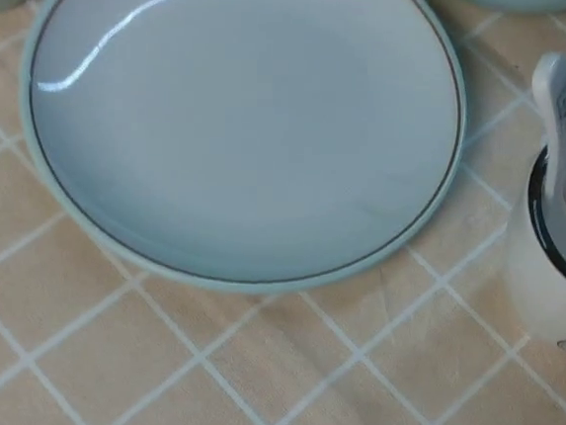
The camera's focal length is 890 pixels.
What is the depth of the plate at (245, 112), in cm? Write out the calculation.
True size ≈ 17.9 cm
Edges: (21, 103), (464, 103)
Apparent size = 464 − 21 = 443 px
Distance from the camera = focal length × true size ÷ apparent size = 890 × 17.9 ÷ 443 = 36.0 cm
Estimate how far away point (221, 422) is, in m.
0.327
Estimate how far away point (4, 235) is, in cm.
34.4
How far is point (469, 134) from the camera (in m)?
0.397
